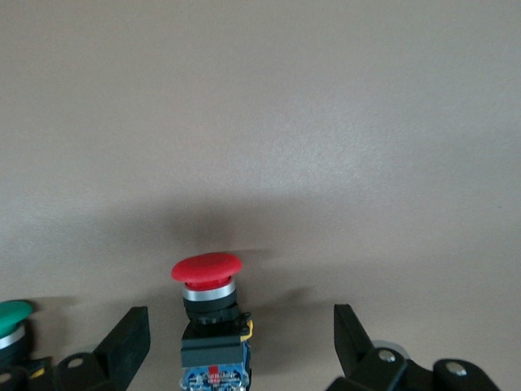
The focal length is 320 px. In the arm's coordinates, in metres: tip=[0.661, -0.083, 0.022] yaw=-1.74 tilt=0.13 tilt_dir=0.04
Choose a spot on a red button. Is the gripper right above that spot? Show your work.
Red button: at (209, 314)
Going straight down, the gripper lands at: (246, 293)
Offset right in the image ≈ -0.018 m
Offset up in the image ≈ -0.005 m
Image right, in the arm's axes = (cos(yaw), sin(yaw)) = (cos(-1.74), sin(-1.74)) = (-0.168, -0.986)
Image up, in the arm's axes = (-sin(yaw), cos(yaw)) = (0.986, -0.168)
Move = offset right × image right + offset up × image up = -0.018 × (-0.168, -0.986) + (-0.005) × (0.986, -0.168) = (-0.002, 0.019) m
Target = tip + move = (0.661, -0.083) + (-0.002, 0.019) = (0.659, -0.064) m
Distance to move = √((-0.002)² + 0.019²) = 0.019 m
Lined up (within 0.02 m)? 0.019 < 0.02, so yes
